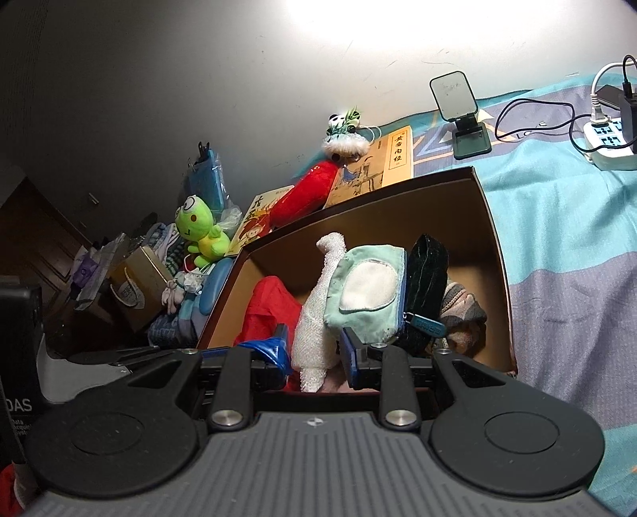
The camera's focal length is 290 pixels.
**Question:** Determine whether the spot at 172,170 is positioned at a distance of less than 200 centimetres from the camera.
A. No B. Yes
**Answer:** B. Yes

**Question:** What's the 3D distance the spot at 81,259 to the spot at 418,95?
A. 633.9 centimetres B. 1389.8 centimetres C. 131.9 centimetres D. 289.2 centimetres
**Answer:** C. 131.9 centimetres

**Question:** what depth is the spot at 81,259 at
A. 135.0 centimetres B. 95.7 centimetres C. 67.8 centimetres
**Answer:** B. 95.7 centimetres

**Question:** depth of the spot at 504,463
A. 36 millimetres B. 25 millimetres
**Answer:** A. 36 millimetres

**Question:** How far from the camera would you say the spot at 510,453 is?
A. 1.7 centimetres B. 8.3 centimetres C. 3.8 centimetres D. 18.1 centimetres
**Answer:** C. 3.8 centimetres

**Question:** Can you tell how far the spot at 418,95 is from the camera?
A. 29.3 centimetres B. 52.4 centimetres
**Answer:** B. 52.4 centimetres

